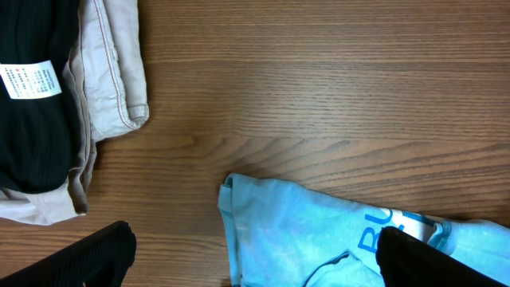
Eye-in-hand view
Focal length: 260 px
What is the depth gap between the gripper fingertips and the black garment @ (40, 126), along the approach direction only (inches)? The black garment @ (40, 126) lies ahead of the gripper tips, along the gripper axis, by 4.8 in.
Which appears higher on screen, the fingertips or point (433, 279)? The fingertips are higher in the picture.
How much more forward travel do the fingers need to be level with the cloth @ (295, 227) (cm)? Depth-wise, along the approach, the cloth @ (295, 227) lies in front of the fingers by 14.8 cm.
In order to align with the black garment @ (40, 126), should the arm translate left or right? To bring the tool in line with the black garment @ (40, 126), nudge it left.
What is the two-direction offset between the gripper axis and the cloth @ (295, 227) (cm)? The sideways and vertical offset from the gripper's axis to the cloth @ (295, 227) is 4.5 cm right and 13.9 cm down.
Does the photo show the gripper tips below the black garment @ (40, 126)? Yes.
